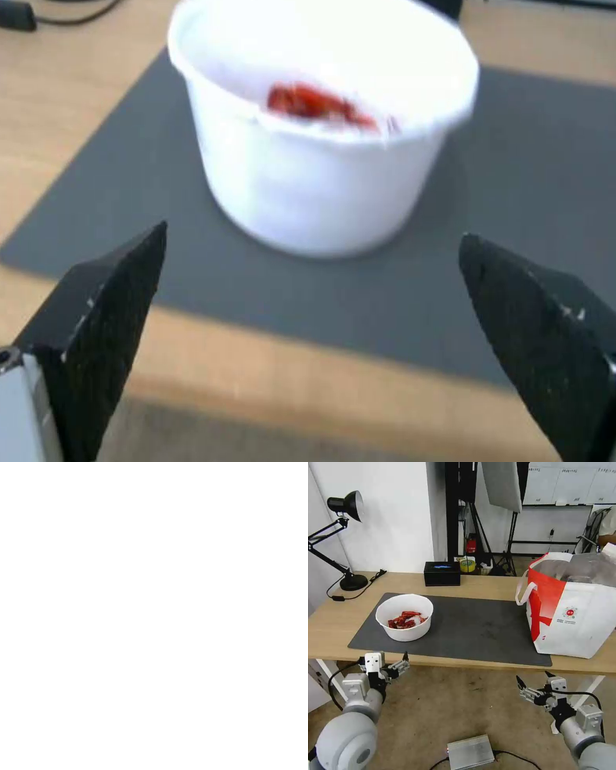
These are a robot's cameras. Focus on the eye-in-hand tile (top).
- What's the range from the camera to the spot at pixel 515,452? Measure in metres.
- About 0.231 m from the camera.
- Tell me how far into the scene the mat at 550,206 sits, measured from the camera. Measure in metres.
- Approximately 0.393 m.
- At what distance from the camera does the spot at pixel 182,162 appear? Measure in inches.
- Approximately 13.8 in.
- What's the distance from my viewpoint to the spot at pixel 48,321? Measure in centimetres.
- Around 7.7 cm.
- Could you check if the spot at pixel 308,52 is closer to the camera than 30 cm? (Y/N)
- N
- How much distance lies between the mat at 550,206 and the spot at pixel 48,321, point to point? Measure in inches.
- It comes to 17.1 in.
